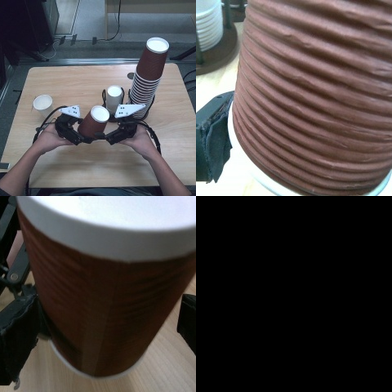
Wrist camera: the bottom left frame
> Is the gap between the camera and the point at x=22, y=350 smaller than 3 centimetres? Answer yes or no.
no
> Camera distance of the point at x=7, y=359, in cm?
roughly 6.4 centimetres
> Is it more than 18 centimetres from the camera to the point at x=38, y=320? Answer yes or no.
no
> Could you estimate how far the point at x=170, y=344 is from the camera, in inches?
roughly 8.5 inches
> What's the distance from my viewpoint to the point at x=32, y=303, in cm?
roughly 8.2 centimetres
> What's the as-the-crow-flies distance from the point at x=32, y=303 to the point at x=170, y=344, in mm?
roughly 187 millimetres
